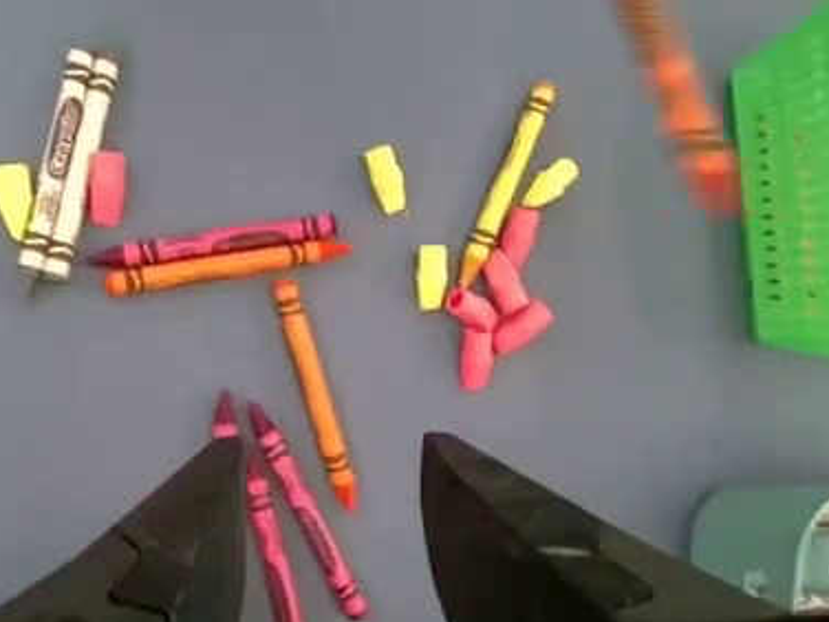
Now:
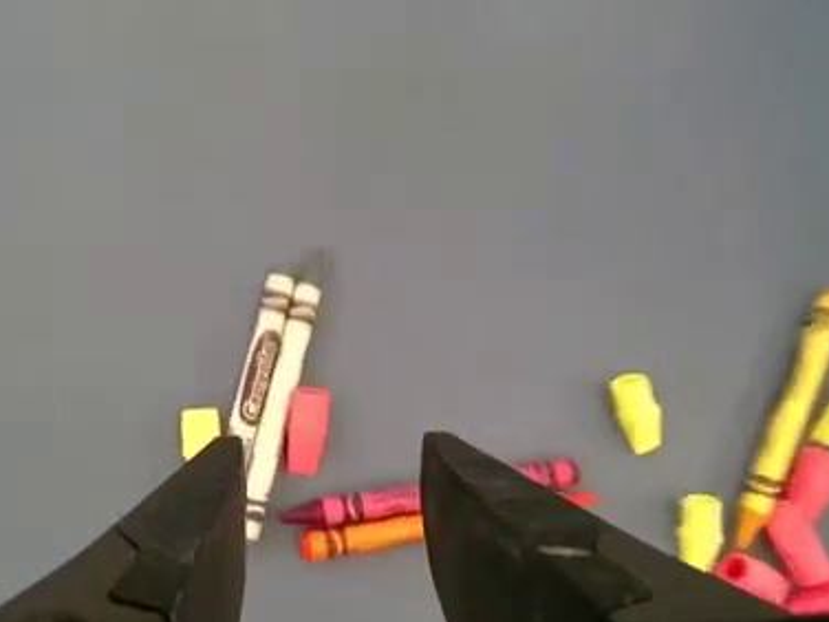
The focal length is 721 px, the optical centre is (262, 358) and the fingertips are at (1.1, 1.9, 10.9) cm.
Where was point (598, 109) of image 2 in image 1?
out of view
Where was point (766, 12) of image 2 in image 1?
out of view
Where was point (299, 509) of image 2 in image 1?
[103, 254]
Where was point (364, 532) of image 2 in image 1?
[159, 272]
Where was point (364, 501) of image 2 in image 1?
[159, 245]
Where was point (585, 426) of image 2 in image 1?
[345, 191]
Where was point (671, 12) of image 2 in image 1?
out of view
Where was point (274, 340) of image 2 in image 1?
[76, 107]
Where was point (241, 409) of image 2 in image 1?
[48, 166]
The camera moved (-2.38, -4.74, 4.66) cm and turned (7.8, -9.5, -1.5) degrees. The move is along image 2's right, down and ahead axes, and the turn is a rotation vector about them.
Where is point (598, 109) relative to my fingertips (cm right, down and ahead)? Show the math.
Match in image 1: out of view, so can't triangulate
Estimated depth: about 24.3 cm
Right of the camera = (x - centre x) * depth / focal length = (598 - 262) * 24.3 / 721 = 11.3 cm
Down from the camera = (y - centre y) * depth / focal length = (109 - 358) * 24.3 / 721 = -8.4 cm
Offset = (right, down, depth) - fingertips = (11.3, -8.4, 24.3) - (1.1, 1.9, 10.9) = (10.2, -10.3, 13.4) cm
Between the fingers? no
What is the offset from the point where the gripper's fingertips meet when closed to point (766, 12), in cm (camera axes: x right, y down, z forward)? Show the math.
Match in image 1: out of view, so can't triangulate
Estimated depth: about 25.4 cm
Right of the camera: about 18.0 cm
Down from the camera: about -12.4 cm
Offset = (right, down, depth) - fingertips = (18.0, -12.4, 25.4) - (1.1, 1.9, 10.9) = (16.9, -14.3, 14.5) cm
Between the fingers? no
